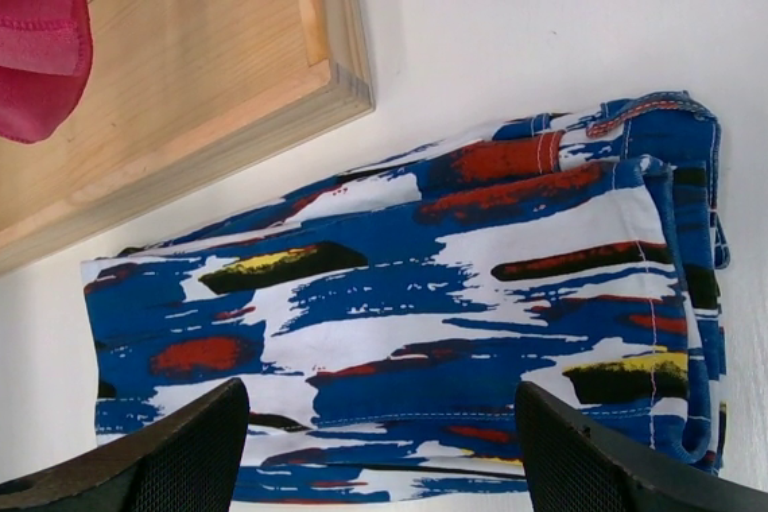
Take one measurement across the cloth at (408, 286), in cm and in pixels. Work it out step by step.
Actual size ≈ 21.1 cm
Edge pixels: (396, 156), (428, 495)
Size in the image = √((428 - 396)² + (495 - 156)²) = 341 px
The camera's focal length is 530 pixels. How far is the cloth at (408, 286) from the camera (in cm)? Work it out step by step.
Distance = focal length · actual size / size in the image = 530 · 21.1 / 341 = 32.8 cm
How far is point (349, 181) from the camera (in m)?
0.34
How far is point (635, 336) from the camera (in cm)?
24.8
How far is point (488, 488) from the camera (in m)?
0.30
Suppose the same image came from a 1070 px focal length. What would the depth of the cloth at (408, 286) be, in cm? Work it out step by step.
Distance = focal length · actual size / size in the image = 1070 · 21.1 / 341 = 66.2 cm
